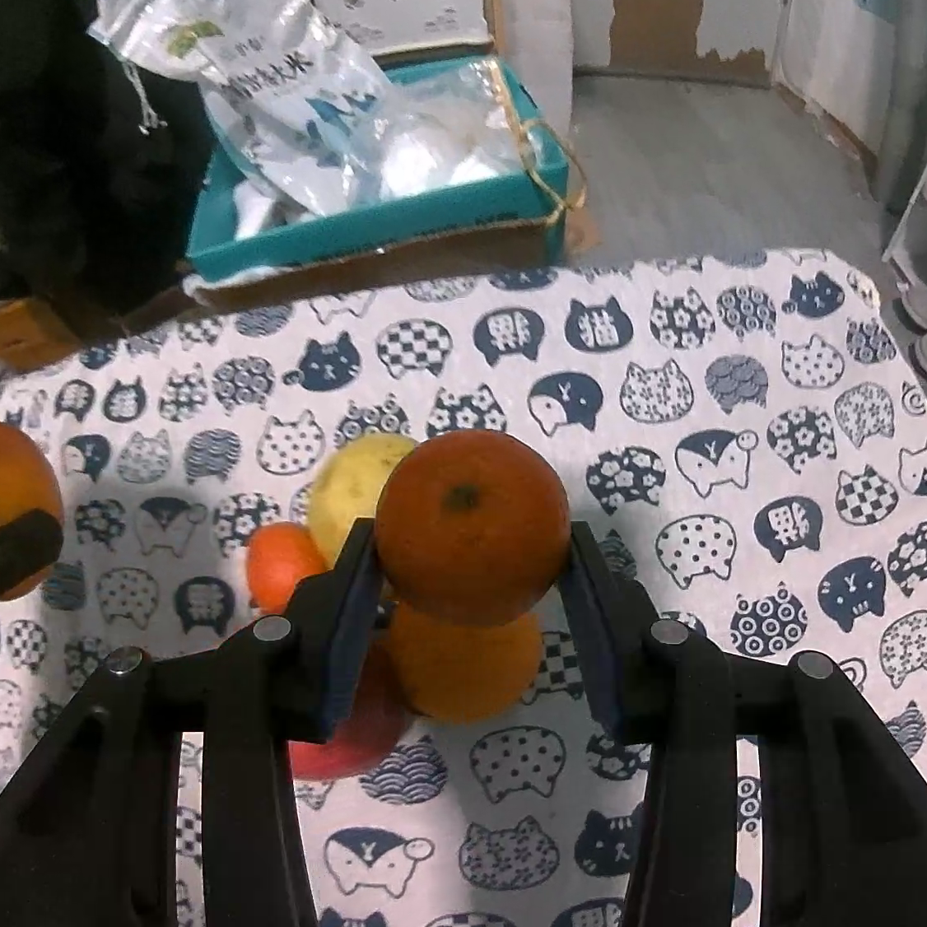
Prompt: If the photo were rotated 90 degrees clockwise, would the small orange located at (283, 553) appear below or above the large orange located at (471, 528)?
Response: above

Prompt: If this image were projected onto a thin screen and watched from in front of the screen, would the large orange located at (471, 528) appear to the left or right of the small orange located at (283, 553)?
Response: right

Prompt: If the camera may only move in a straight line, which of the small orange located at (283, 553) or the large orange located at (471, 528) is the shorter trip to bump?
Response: the large orange

